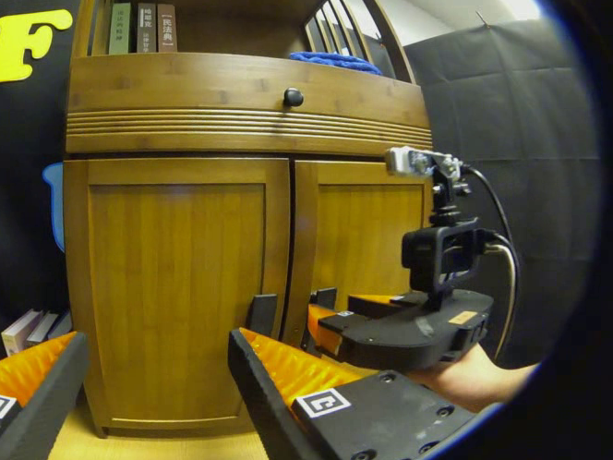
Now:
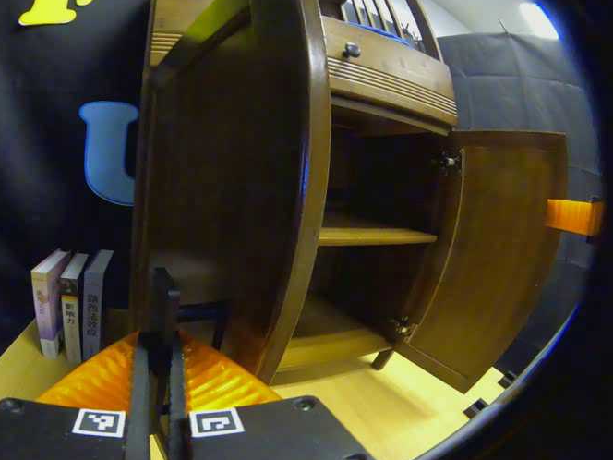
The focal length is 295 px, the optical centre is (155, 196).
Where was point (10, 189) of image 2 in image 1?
out of view
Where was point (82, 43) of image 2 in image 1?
[41, 99]
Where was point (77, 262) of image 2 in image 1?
[45, 324]
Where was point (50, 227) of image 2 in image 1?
[27, 285]
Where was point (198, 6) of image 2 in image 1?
[116, 72]
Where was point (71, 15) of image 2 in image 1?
[28, 70]
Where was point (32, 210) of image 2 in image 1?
[9, 268]
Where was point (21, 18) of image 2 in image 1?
out of view
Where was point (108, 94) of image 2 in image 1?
hidden
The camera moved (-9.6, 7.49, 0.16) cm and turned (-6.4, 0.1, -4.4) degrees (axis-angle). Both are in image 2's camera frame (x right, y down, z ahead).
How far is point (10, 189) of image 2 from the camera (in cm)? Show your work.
Match in image 1: out of view, so can't triangulate
Depth ≈ 76.5 cm
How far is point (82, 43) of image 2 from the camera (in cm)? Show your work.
Match in image 1: (41, 99)
Lens distortion: too large to triangulate
Depth ≈ 72.3 cm
